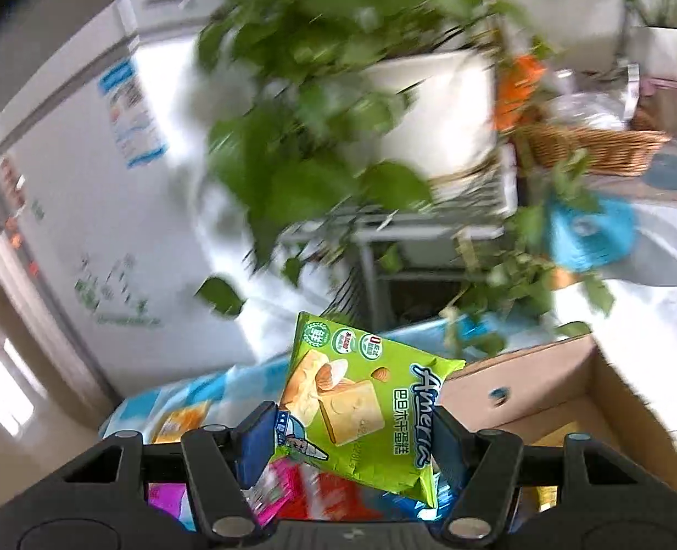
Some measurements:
**Question:** Which lies at a shorter distance from the camera: the point at x=137, y=85 or the point at x=363, y=283?
**Answer:** the point at x=137, y=85

**Question:** From the camera, how far is the point at x=599, y=202?
**Answer:** 35.7 centimeters

**Question:** Which one is closer to the lens, the point at x=309, y=69 or the point at x=46, y=276, in this image?
**Answer:** the point at x=309, y=69

**Question:** What's the depth of the point at x=464, y=77 in this frame?
**Answer:** 33.5 centimeters

